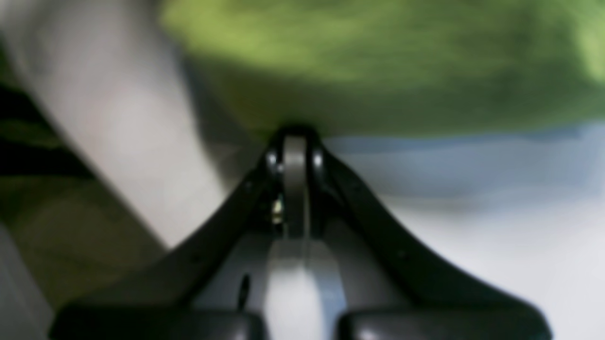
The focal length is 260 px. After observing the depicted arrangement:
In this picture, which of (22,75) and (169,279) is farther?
(22,75)

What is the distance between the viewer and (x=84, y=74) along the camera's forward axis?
0.476 feet

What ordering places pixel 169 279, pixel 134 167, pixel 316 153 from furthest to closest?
pixel 134 167 > pixel 316 153 > pixel 169 279

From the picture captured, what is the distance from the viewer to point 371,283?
64 millimetres

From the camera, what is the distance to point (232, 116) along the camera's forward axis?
13.2 cm

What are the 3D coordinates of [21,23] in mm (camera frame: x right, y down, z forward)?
(-170, -88, 152)

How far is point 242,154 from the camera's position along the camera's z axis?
0.427ft

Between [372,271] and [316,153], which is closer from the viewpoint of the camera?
[372,271]

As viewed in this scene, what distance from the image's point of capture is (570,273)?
0.107m

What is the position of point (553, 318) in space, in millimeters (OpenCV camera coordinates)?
(105, 62, 106)

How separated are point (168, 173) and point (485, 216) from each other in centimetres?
15.2

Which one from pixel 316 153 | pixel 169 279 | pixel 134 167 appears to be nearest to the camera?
pixel 169 279

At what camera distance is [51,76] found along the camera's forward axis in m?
0.148

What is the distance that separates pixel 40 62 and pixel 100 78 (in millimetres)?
43

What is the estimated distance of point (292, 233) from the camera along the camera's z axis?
0.335ft

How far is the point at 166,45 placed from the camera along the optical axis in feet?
0.454

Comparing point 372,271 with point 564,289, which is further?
point 564,289

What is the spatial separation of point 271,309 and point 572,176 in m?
0.145

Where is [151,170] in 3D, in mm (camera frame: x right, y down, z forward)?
(-79, 0, 135)

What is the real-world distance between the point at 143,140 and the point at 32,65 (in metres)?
0.089

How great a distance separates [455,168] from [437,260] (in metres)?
0.073

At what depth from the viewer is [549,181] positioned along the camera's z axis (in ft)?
0.360
